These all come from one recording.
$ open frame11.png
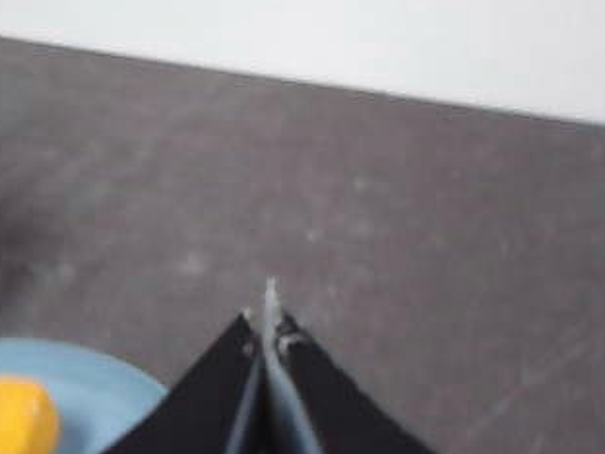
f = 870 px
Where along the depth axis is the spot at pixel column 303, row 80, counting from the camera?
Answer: 82.7 centimeters
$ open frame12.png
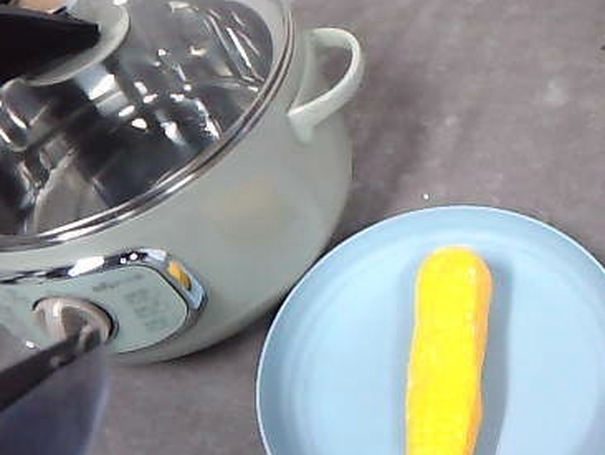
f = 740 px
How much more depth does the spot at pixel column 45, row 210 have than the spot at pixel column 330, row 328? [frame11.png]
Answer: 8.5 centimeters
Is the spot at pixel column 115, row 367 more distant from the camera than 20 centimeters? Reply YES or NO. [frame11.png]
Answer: YES
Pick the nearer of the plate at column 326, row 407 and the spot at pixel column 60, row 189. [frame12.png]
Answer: the plate at column 326, row 407
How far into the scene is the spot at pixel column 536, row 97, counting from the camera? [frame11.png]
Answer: 78.6 centimeters
